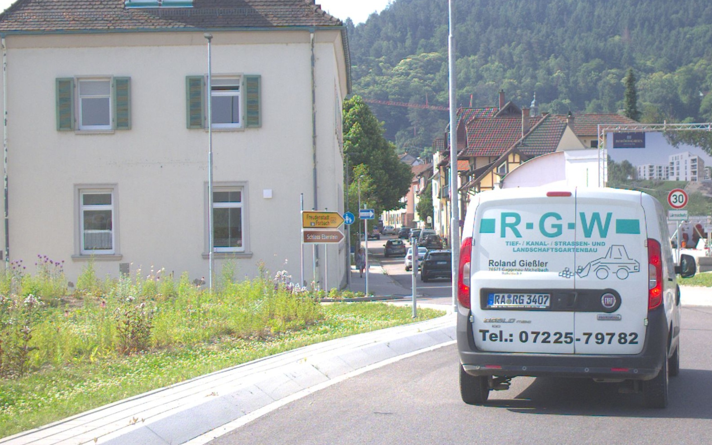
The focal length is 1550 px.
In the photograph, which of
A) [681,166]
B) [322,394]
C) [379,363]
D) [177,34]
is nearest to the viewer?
[322,394]

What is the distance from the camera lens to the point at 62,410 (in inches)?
481

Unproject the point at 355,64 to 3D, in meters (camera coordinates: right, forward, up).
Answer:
(-0.03, 58.24, 5.88)

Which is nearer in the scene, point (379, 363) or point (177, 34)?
point (379, 363)

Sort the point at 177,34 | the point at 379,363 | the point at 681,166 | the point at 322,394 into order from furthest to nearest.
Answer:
the point at 681,166, the point at 177,34, the point at 379,363, the point at 322,394

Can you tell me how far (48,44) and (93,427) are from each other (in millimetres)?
41213

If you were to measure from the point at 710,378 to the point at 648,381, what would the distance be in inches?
166

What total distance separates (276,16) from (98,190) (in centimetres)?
807

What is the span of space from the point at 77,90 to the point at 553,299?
131ft

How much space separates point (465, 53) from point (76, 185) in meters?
27.3

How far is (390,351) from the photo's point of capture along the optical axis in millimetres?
17858

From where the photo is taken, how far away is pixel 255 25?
164ft

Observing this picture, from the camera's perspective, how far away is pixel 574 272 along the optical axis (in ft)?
40.2

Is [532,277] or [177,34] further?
[177,34]

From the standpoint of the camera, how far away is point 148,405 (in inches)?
469

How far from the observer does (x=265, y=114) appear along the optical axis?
50273mm

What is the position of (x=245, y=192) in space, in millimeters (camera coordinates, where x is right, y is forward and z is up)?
(-3593, 50609, 982)

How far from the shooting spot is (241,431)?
11539mm

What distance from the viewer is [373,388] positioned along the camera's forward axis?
14.5m

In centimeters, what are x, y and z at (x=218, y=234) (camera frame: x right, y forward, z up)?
(-446, 5038, -40)

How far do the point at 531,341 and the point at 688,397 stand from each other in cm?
245

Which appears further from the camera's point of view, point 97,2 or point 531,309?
point 97,2

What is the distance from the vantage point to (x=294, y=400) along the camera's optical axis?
13545 millimetres
